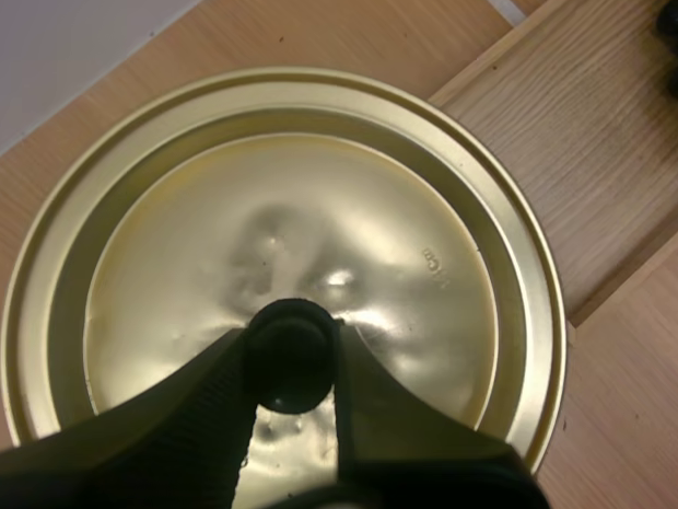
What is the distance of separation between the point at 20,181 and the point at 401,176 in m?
0.24

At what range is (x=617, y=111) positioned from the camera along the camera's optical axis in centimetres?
26.5

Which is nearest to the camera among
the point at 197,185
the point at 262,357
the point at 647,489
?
the point at 262,357

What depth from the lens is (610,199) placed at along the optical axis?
25.9cm

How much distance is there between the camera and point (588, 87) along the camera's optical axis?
0.27 m

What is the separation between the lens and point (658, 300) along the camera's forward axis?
10.30 inches

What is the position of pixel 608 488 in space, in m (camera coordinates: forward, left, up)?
(0.250, -0.161, -0.140)

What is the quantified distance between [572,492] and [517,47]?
273 millimetres

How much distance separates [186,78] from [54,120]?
3.31 inches

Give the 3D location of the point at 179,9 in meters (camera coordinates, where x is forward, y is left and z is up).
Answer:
(0.265, 0.100, 0.154)

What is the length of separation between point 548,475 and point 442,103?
22.9cm

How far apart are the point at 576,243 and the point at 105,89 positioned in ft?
1.00

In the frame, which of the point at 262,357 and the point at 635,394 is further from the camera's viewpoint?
the point at 635,394

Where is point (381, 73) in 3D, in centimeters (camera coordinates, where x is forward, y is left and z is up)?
(27.0, -2.7, 11.5)

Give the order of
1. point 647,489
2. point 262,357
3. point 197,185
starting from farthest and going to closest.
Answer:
point 647,489
point 197,185
point 262,357

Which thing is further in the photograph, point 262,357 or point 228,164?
point 228,164

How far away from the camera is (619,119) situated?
0.26 metres

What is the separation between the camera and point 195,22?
268 mm

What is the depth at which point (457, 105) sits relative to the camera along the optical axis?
0.854 ft

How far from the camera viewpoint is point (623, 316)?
0.26 m

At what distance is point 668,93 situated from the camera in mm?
266

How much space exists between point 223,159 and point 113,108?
0.15 meters

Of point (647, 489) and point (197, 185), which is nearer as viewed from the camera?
point (197, 185)
